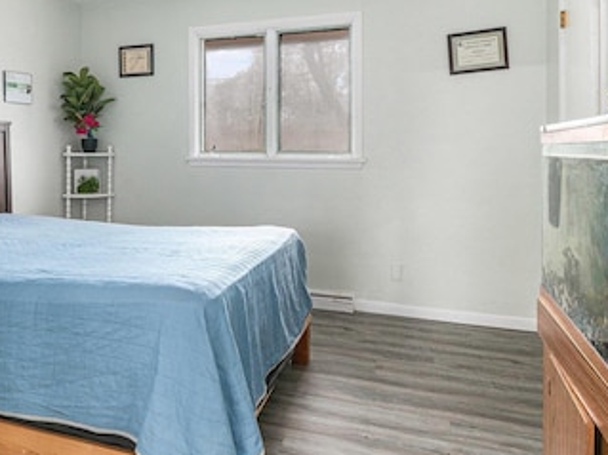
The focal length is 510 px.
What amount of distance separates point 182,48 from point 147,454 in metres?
3.50

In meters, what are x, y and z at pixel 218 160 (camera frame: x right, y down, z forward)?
(-0.74, -0.57, 4.27)

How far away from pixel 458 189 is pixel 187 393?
293 cm

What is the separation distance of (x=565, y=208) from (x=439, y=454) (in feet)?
4.33

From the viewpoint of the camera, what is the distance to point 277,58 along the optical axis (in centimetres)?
413

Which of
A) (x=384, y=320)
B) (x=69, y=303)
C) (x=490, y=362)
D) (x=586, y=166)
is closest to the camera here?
(x=586, y=166)

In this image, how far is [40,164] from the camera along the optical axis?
392 centimetres

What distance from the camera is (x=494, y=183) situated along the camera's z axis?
391 centimetres

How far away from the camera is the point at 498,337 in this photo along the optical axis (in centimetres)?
382

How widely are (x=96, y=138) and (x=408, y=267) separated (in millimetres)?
2860

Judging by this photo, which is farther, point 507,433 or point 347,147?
point 347,147

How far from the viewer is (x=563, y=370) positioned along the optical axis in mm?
1373

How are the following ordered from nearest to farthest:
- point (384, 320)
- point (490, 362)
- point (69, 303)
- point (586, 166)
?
point (586, 166), point (69, 303), point (490, 362), point (384, 320)

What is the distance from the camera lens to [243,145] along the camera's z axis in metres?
4.31

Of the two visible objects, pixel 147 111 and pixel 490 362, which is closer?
pixel 490 362

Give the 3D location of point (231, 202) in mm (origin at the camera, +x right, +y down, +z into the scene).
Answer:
(-633, -216, 4297)

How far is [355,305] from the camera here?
4.20 metres

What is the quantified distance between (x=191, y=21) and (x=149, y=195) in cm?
156

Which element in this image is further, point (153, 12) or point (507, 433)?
point (153, 12)

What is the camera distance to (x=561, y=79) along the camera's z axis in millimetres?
3453

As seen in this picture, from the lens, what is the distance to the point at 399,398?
2796 mm

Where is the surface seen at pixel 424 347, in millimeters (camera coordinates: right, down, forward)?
(689, 722, 3534)

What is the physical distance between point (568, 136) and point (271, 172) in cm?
306
